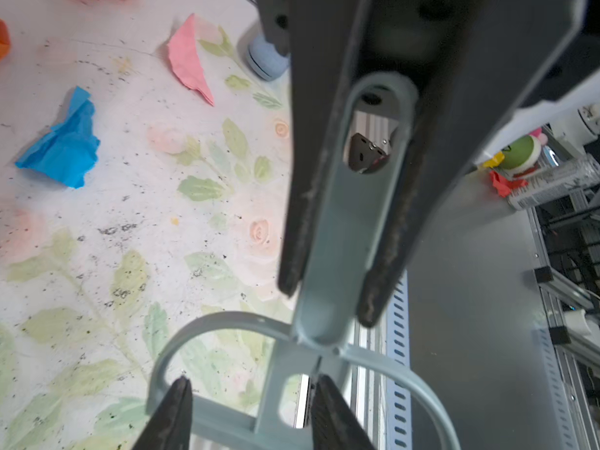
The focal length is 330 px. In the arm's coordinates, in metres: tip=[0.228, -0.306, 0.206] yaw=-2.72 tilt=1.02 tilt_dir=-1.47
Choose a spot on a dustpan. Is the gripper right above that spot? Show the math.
Dustpan: pixel (312, 349)
Going straight down, the gripper lands at: (131, 397)
Offset right in the picture ≈ 0.016 m
Offset up in the picture ≈ 0.012 m
Picture right, in the arm's axes = (cos(yaw), sin(yaw)) = (cos(-2.72), sin(-2.72)) = (-0.912, -0.409)
Picture up, in the arm's axes = (-sin(yaw), cos(yaw)) = (0.409, -0.912)
Move = offset right * picture right + offset up * picture up = 0.016 * (-0.912, -0.409) + 0.012 * (0.409, -0.912) = (-0.010, -0.017) m
New position = tip + move = (0.228, -0.306) + (-0.010, -0.017) = (0.218, -0.323) m
Distance to move = sqrt((-0.010)^2 + (-0.017)^2) = 0.01972 m
Lined up (within 0.02 m)? 0.01972 < 0.02, so yes
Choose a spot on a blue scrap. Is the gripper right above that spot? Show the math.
Blue scrap: pixel (61, 156)
Going straight down, the gripper lands at: (131, 397)
Offset right in the picture ≈ -0.084 m
Offset up in the picture ≈ 0.165 m
Picture right, in the arm's axes = (cos(yaw), sin(yaw)) = (cos(-2.72), sin(-2.72)) = (-0.912, -0.409)
Picture up, in the arm's axes = (-sin(yaw), cos(yaw)) = (0.409, -0.912)
Move = offset right * picture right + offset up * picture up = -0.084 * (-0.912, -0.409) + 0.165 * (0.409, -0.912) = (0.144, -0.116) m
New position = tip + move = (0.228, -0.306) + (0.144, -0.116) = (0.372, -0.422) m
Distance to move = sqrt(0.144^2 + (-0.116)^2) = 0.185 m
Lined up (within 0.02 m)? 0.185 >= 0.02, so no
